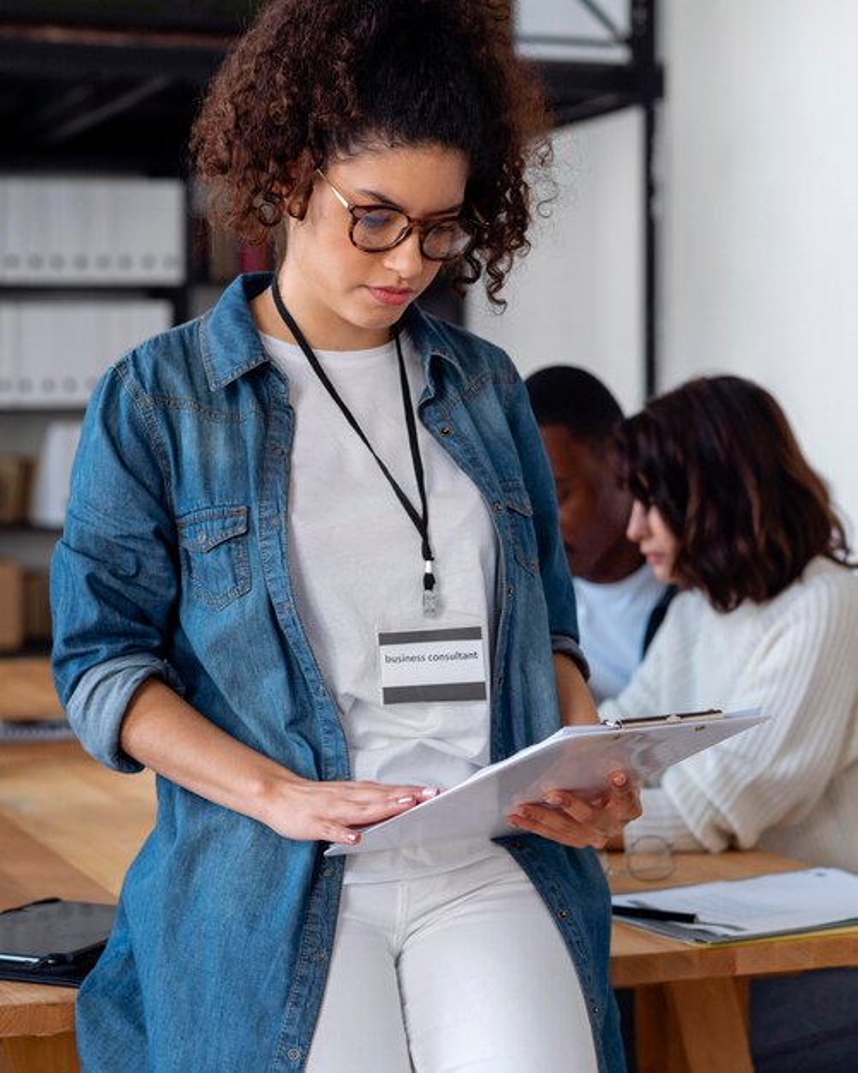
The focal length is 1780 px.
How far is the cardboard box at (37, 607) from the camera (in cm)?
627.0
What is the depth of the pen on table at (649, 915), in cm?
193.7
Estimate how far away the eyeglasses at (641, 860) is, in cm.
224.2
